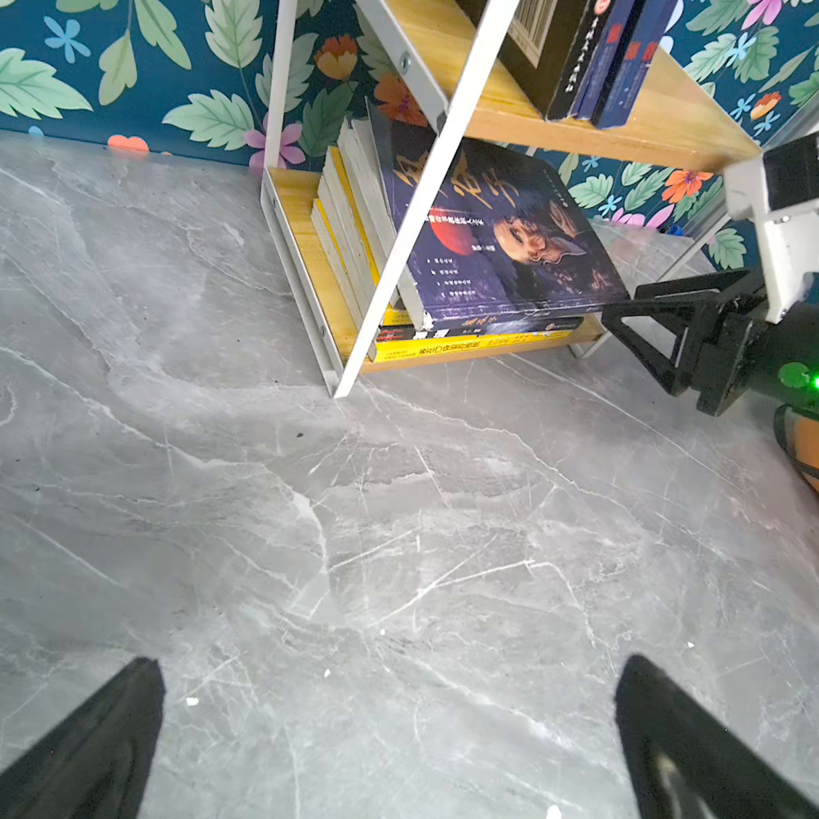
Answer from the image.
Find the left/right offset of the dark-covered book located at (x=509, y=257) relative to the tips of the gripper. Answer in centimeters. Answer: 9.1 centimeters to the right.
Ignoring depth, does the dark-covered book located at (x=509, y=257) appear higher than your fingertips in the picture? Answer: Yes.
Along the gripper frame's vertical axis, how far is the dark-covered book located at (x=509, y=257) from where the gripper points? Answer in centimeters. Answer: 3.5 centimeters up.
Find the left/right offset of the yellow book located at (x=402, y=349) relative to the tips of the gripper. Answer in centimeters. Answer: 1.2 centimeters to the right.
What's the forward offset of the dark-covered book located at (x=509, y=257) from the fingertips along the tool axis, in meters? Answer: ~0.294 meters.
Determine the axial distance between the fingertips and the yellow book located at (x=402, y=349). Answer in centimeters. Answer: ~26.3 centimeters.
